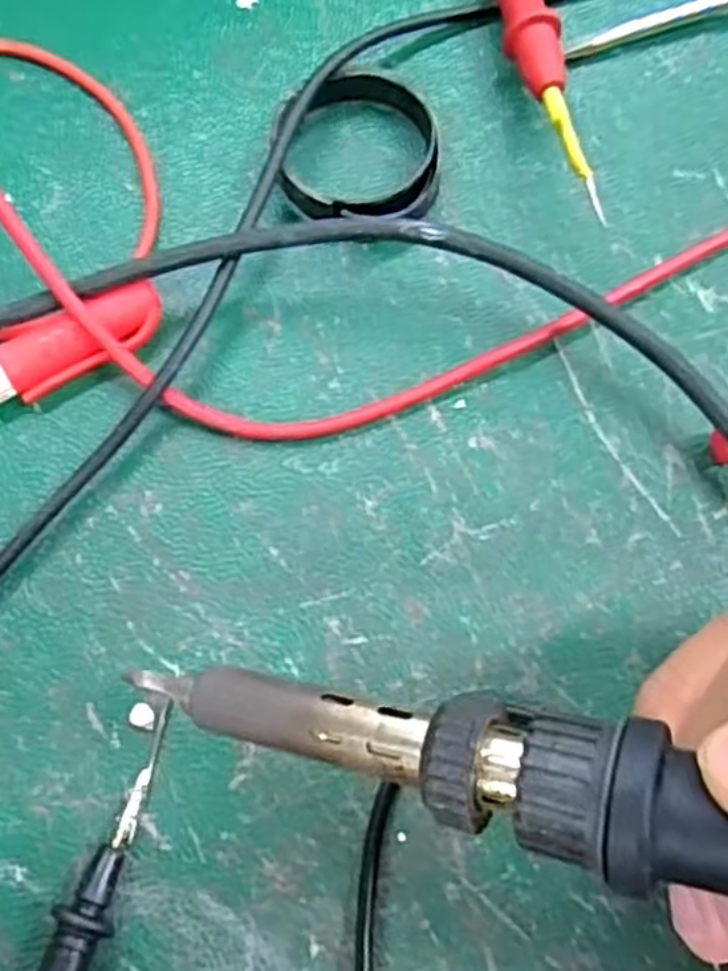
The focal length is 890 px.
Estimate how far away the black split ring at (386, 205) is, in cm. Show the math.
Edges: (281, 166), (439, 166)
Actual size ≈ 4.0 cm
Size in pixels = 439 - 281 = 158 px
Distance = focal length * actual size / size in pixels = 890 * 4.0 / 158 = 22.5 cm
